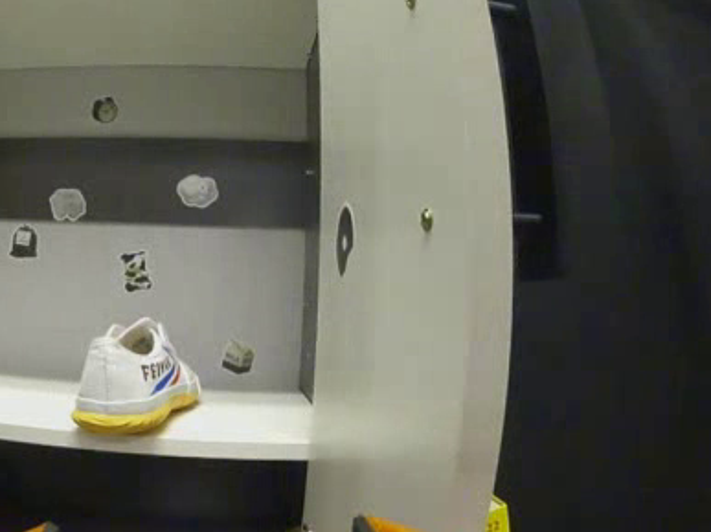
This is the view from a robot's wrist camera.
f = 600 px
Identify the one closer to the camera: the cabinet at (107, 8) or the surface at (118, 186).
The cabinet at (107, 8)
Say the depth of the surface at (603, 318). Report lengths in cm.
89.0 cm
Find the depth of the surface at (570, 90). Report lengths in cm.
95.4 cm
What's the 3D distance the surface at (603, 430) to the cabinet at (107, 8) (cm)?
96.2 cm
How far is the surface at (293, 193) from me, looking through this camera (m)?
0.717 m
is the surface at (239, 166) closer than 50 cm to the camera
No
